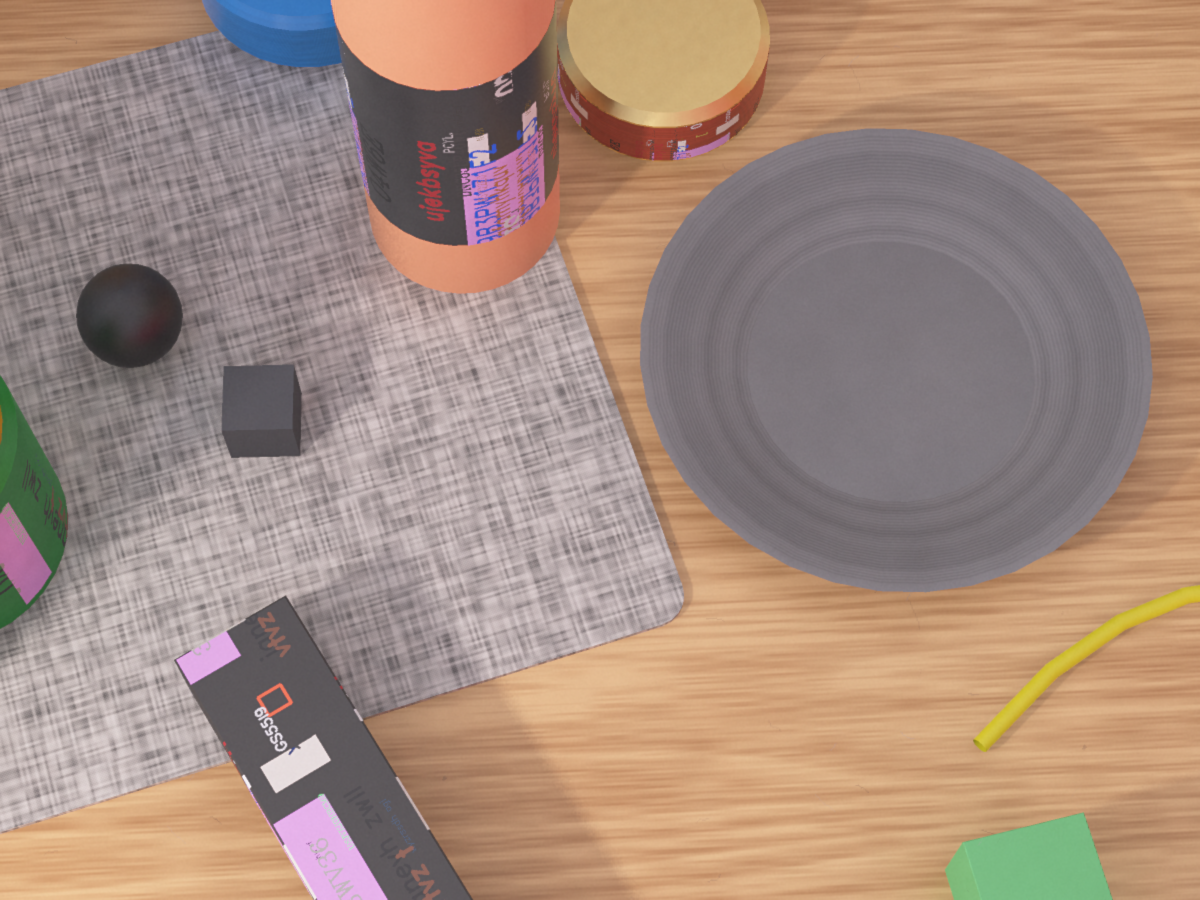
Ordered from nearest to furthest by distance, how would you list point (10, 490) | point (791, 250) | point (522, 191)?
point (10, 490) → point (522, 191) → point (791, 250)

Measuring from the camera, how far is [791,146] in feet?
3.005

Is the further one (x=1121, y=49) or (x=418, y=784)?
(x=1121, y=49)

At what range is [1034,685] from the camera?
0.845m

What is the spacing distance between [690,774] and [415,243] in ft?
0.737

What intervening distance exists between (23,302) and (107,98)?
0.315 feet

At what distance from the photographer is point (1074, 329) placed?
89.6 centimetres

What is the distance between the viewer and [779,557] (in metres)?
0.849

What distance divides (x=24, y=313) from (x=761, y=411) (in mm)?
290

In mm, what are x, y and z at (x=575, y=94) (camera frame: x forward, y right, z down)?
(919, -10, -141)

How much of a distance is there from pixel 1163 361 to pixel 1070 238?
0.060 metres

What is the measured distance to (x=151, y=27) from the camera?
0.960m

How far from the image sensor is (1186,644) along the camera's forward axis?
0.858 meters

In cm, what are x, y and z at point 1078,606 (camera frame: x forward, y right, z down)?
(86.4, 17.8, 5.8)

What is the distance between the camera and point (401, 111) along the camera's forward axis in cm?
78.9

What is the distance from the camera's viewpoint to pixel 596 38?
0.918 metres

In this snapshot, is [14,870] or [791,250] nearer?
[14,870]
